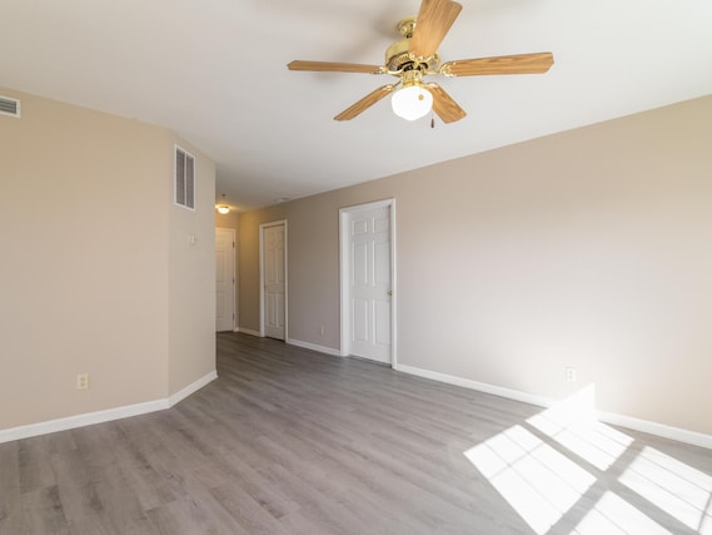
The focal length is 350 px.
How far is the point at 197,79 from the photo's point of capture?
226cm

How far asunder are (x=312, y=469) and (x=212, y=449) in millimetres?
771

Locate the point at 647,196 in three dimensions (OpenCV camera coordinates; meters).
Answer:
(2.27, -0.56, 2.84)

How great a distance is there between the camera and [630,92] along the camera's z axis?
2.54 m

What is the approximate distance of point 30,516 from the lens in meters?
1.71

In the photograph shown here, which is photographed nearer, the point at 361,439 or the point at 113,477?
the point at 113,477

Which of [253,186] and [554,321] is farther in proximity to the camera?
[253,186]

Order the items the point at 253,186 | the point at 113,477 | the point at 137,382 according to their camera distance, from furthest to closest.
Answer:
1. the point at 253,186
2. the point at 137,382
3. the point at 113,477

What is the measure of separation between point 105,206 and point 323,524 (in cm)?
283

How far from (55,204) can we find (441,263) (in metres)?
3.64

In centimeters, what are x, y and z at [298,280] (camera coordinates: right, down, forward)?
(-98, 21, 587)

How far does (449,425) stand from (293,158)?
3.01 meters

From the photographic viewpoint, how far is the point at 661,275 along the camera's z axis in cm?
278

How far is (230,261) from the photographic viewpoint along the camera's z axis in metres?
7.14

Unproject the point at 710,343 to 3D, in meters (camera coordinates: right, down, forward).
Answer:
(2.52, 0.54, 2.61)

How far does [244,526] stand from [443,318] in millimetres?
2901

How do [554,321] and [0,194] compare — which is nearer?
[0,194]

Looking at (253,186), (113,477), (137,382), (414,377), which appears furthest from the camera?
(253,186)

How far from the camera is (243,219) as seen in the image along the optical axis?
706cm

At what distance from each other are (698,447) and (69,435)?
180 inches

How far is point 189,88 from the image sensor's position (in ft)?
7.75

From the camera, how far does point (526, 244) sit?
11.3ft

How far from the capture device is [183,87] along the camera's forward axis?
235cm
